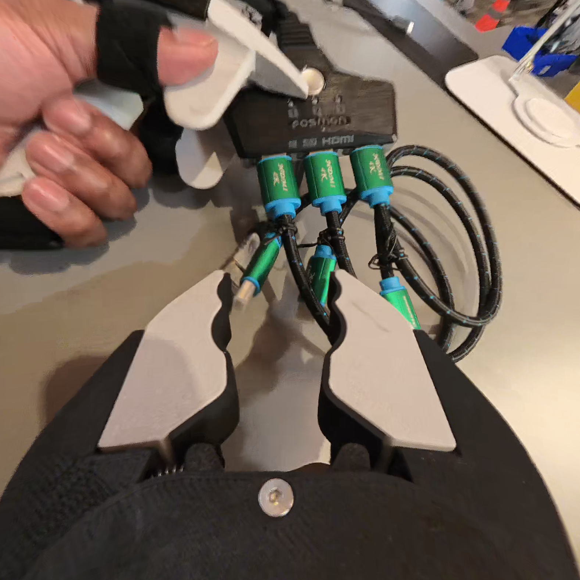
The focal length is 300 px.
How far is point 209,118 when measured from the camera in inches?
5.16

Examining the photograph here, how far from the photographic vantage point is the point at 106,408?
67mm

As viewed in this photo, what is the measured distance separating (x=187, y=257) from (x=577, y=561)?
10.84 inches

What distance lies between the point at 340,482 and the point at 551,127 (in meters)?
0.468

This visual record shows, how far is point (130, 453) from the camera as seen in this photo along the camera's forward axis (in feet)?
0.194

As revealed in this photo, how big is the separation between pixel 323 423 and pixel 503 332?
0.202 meters

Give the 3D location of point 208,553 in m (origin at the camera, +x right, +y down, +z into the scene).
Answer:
(-0.012, 0.039, 0.043)

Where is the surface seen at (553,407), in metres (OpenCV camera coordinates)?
(0.175, 0.079, 0.202)

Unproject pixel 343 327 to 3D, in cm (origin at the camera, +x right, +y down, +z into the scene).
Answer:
(1.7, 1.2, 9.4)

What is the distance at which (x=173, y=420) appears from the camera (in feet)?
0.213

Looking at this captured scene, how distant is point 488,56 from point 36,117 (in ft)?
1.747

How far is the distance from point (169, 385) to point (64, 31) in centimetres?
12.9

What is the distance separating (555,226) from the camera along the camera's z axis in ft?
0.944

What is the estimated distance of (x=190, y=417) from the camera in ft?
0.215

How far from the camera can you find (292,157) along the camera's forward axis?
0.161 m

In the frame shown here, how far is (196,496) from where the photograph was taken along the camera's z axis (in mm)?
49

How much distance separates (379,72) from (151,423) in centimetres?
39.6

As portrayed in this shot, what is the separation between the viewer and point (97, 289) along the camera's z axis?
16.0 cm
